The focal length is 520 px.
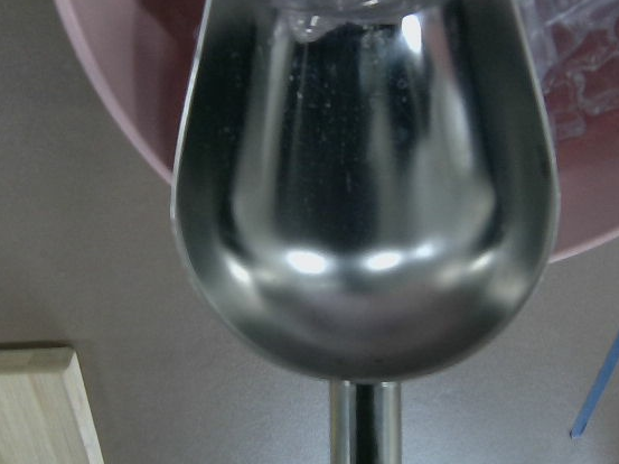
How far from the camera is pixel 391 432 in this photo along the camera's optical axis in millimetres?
115

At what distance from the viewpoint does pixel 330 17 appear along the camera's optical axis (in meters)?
0.133

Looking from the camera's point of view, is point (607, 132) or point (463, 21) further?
point (607, 132)

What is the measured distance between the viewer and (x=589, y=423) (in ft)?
1.240

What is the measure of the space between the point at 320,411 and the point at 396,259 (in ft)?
0.816

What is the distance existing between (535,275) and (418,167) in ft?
0.125

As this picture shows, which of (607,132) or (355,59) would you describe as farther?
(607,132)

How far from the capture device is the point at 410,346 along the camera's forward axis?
115 millimetres

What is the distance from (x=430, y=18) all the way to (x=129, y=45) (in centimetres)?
8.0

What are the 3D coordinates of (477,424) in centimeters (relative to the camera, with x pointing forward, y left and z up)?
(36.4, -11.9, -13.7)

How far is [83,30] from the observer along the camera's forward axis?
129mm

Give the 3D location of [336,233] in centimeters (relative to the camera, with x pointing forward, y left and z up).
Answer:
(11.6, -0.6, 0.0)

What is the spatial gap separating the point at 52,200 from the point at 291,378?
6.65 inches

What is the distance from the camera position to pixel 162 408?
0.320m

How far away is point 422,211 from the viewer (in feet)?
0.386

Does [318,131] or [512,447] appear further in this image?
[512,447]

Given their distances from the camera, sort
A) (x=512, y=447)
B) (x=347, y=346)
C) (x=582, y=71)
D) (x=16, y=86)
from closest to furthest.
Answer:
(x=347, y=346)
(x=582, y=71)
(x=16, y=86)
(x=512, y=447)

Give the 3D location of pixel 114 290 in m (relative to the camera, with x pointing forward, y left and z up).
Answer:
(0.271, 0.101, -0.031)

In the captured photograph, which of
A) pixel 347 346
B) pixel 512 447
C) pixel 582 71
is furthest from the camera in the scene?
pixel 512 447

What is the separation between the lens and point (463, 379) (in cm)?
33.8

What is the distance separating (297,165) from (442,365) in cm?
5.7

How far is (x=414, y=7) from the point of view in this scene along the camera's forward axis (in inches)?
5.25

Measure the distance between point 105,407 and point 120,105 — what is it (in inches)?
9.29
